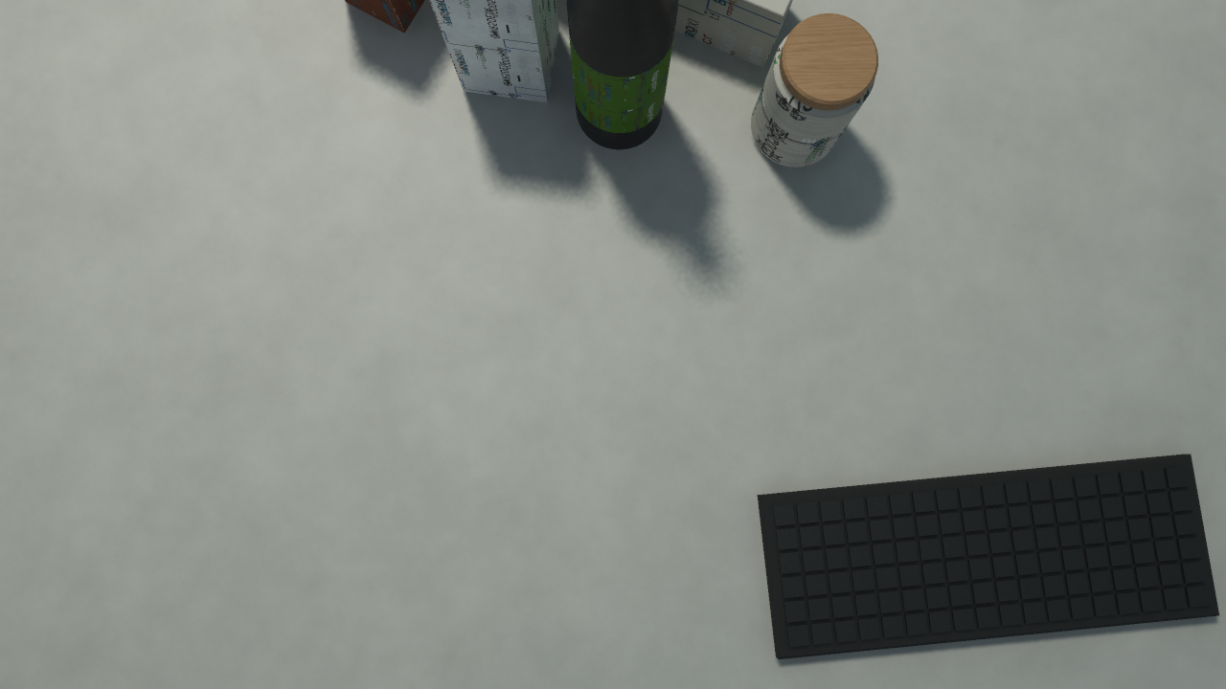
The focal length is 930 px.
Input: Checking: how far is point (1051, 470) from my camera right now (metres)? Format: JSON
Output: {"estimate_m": 0.759}
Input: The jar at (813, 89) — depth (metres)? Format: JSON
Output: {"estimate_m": 0.672}
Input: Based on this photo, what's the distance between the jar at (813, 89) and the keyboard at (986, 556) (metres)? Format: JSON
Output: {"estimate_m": 0.397}
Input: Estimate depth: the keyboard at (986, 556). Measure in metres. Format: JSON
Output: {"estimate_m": 0.750}
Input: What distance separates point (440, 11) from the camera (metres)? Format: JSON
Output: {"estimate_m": 0.673}
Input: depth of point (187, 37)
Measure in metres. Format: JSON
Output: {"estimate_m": 0.821}
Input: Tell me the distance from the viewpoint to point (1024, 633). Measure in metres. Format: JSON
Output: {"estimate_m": 0.742}
